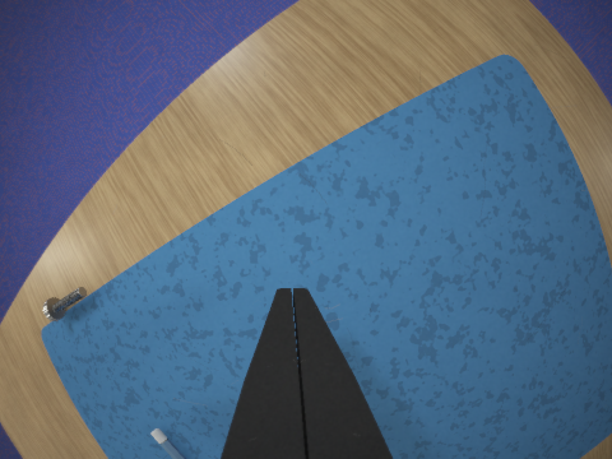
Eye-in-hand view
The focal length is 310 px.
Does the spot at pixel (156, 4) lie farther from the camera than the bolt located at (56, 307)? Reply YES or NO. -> YES
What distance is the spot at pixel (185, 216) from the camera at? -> 17.4 centimetres
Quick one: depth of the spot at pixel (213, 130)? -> 17.0 centimetres
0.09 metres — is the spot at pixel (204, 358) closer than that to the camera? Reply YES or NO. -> NO
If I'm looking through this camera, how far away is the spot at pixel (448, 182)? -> 15.1 centimetres
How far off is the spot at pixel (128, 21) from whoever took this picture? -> 88.6 centimetres
